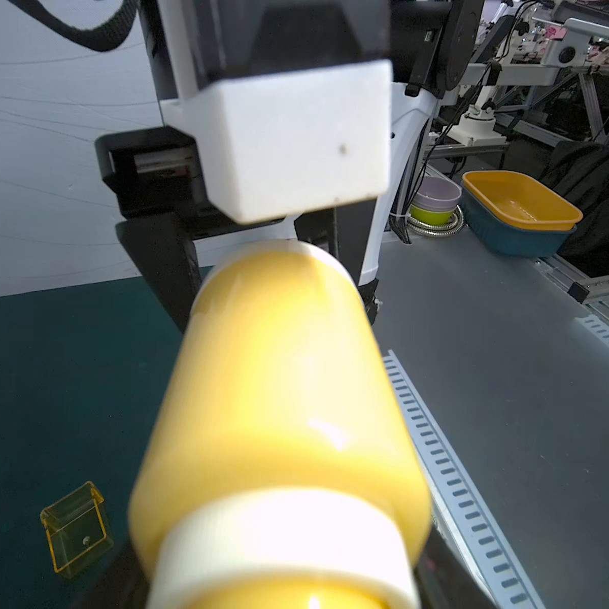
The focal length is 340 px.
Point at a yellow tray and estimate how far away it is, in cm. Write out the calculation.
Pixel: (521, 201)
Edge pixels: (475, 171), (565, 231)
Size in the image = sqrt((565 - 475)^2 + (231 - 171)^2) = 108 px
True size: about 23.5 cm
Depth = focal length * true size / size in the image = 340 * 23.5 / 108 = 74.0 cm
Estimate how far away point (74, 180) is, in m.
0.573
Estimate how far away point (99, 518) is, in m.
0.350
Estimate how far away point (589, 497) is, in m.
0.374
